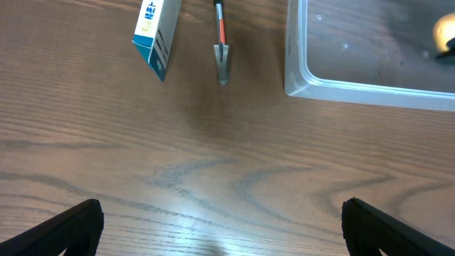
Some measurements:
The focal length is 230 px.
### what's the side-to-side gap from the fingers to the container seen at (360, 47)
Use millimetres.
right: 189

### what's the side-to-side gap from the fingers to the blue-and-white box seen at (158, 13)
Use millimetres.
left: 73

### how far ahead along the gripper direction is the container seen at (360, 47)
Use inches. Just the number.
10.9

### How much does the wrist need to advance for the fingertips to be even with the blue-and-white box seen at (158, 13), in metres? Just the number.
0.196

